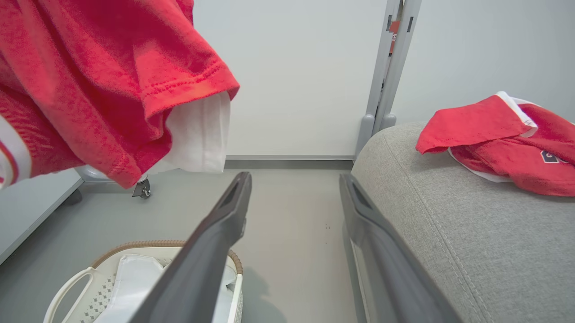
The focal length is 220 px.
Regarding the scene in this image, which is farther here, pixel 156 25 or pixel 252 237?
pixel 252 237

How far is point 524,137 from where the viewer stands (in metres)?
0.256

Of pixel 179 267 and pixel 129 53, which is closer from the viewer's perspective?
pixel 179 267

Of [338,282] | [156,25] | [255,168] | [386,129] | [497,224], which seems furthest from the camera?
[255,168]

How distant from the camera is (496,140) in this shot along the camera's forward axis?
0.858 feet

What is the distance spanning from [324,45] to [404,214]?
479 mm

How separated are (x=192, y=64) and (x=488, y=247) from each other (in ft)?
1.023

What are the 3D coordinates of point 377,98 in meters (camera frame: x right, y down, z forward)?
(0.272, -0.188, 0.663)

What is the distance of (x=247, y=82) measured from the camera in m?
0.641

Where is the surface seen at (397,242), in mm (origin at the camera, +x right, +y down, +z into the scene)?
(36, 27, 71)

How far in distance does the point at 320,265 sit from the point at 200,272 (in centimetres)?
54.3

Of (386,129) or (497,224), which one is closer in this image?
(497,224)

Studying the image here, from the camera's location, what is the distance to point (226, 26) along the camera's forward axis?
1.832 ft

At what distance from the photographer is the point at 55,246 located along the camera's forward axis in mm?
598

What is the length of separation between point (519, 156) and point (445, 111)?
106 mm

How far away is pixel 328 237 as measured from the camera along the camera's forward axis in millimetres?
606

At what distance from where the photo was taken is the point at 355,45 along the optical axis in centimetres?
57.9

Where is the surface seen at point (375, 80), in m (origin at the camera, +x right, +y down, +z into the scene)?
(0.256, -0.230, 0.633)

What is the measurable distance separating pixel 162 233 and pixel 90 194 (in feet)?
1.249

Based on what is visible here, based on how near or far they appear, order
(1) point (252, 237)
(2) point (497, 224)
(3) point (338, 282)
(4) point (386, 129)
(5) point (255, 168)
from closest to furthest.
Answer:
(2) point (497, 224), (4) point (386, 129), (3) point (338, 282), (1) point (252, 237), (5) point (255, 168)

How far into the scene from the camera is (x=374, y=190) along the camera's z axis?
0.367 m

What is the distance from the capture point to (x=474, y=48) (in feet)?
1.864

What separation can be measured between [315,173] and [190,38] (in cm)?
71.0
